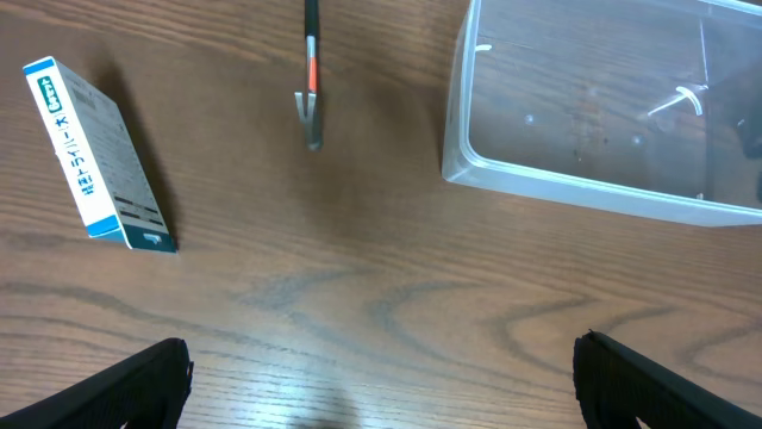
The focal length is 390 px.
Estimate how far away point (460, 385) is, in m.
0.337
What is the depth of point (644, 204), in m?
0.324
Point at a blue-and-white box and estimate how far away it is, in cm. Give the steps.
Location: (117, 206)
Edge pixels: (58, 61), (135, 248)
Size in the image = √((135 − 58)² + (248 − 61)²) = 202 px
Real size ≈ 14.7 cm
Distance from the camera = focal length × real size / size in the image = 390 × 14.7 / 202 = 28.4 cm
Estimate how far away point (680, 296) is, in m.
0.379
